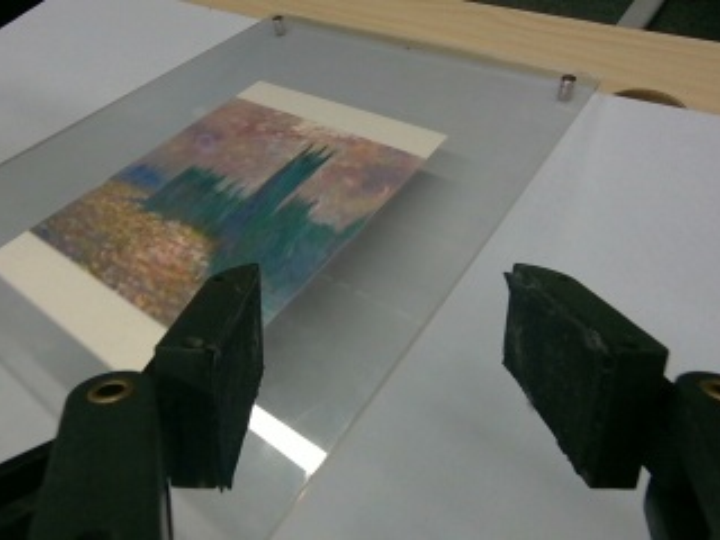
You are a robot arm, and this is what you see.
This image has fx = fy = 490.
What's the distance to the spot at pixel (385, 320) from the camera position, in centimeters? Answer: 22.7 cm.
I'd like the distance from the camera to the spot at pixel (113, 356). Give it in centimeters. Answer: 16.7 cm.
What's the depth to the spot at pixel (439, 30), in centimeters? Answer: 37.8 cm.
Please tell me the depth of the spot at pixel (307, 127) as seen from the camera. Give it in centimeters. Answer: 25.9 cm.
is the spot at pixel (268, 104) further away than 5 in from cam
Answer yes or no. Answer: Yes.
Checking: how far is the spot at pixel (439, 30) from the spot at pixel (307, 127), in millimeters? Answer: 185 mm.
